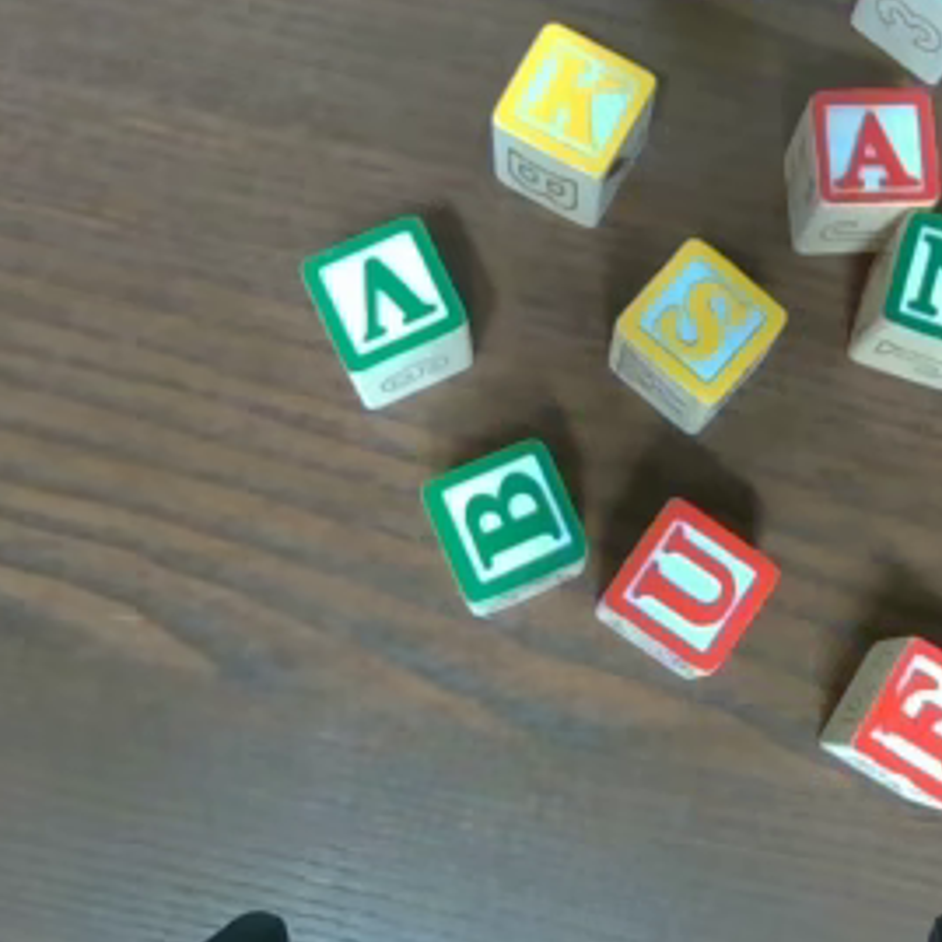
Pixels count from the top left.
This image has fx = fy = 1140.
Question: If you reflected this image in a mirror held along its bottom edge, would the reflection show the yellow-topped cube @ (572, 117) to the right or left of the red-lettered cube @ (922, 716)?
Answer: left

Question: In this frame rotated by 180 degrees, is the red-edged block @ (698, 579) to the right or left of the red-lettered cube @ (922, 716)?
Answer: right

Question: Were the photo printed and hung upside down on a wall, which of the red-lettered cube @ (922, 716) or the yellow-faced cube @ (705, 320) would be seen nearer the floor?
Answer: the yellow-faced cube

